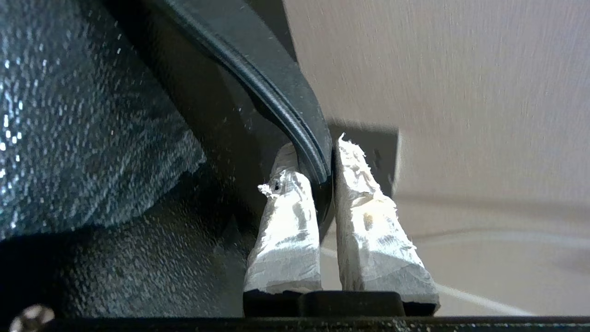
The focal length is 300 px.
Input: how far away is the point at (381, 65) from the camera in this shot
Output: It's 276 mm away.
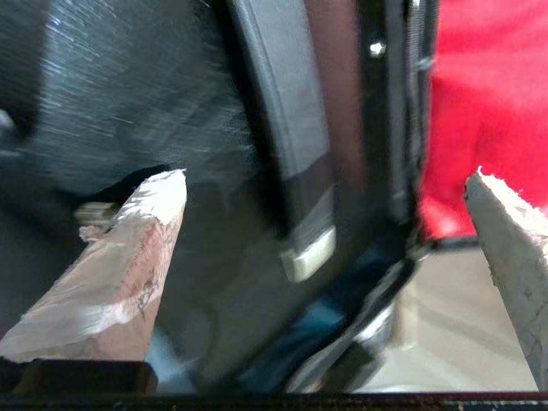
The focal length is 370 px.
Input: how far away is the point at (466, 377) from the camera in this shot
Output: It's 592 mm away.
